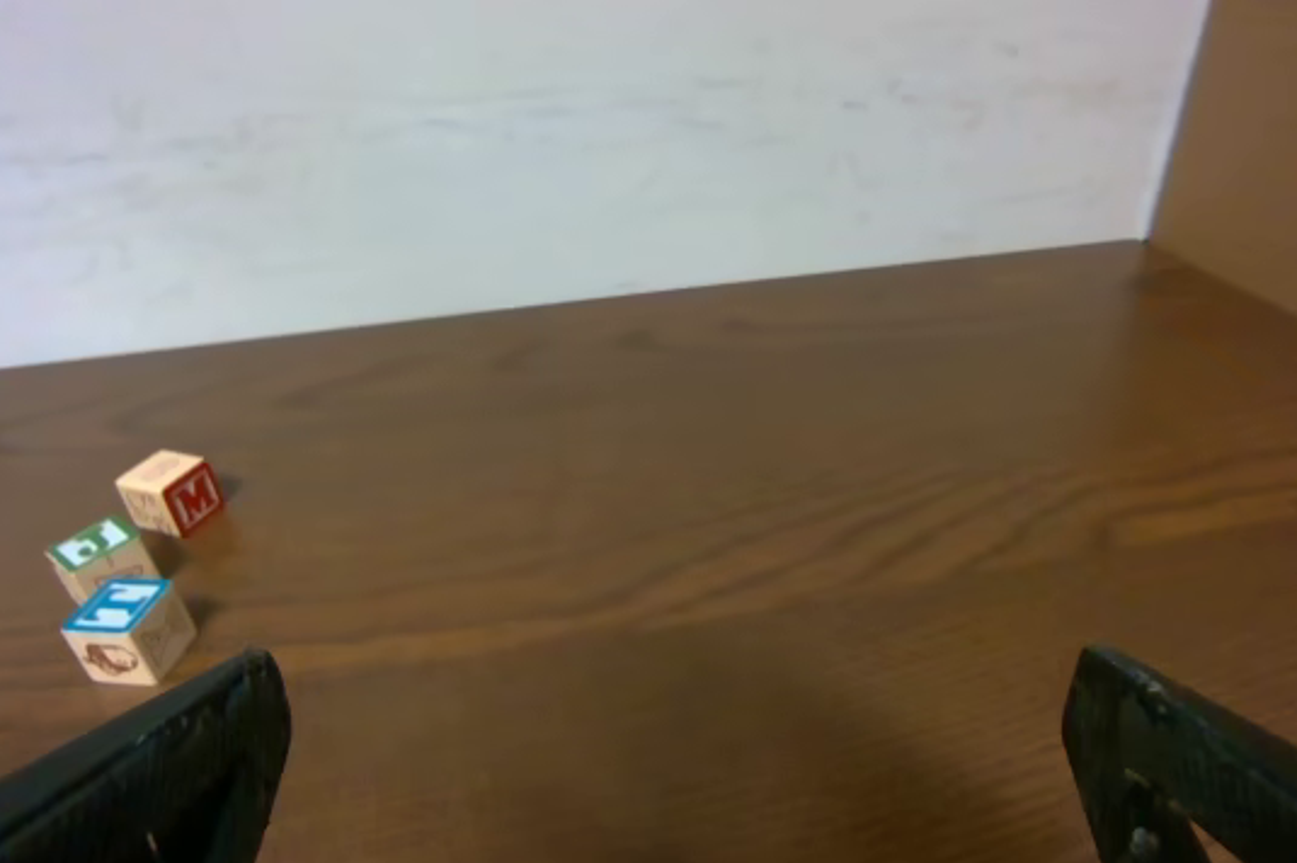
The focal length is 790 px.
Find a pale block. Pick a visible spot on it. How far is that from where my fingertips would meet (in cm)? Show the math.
Where the fingertips would meet: pixel (660, 719), depth ≈ 9.5 cm
Pale block: pixel (127, 631), depth ≈ 30.2 cm
Forward = object depth − fingertip depth = 30.2 − 9.5 = 20.7 cm
Right of the fingertips ≈ -20.7 cm
Down from the fingertips ≈ 4.3 cm
Straight-line distance = √(forward² + right² + down²) = √(20.7² + (-20.7)² + 4.3²) = 29.6 cm
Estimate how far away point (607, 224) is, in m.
0.586
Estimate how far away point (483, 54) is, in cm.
50.9
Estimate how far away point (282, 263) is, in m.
0.554
